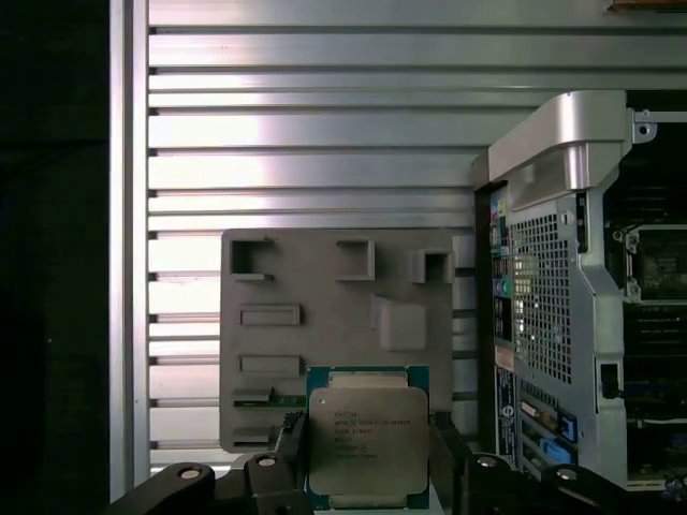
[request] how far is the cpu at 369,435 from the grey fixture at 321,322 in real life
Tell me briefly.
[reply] Just about 0.250 metres.
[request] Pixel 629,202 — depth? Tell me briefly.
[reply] The camera is 0.393 metres from pixel 629,202.
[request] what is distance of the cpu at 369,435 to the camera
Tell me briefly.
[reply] Depth: 0.151 metres.
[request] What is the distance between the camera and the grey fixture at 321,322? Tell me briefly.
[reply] Close to 0.399 metres.
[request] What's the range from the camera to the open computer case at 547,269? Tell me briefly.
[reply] Its depth is about 0.293 metres.
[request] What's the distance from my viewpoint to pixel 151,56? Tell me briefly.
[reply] Pixel 151,56 sits about 0.410 metres away.
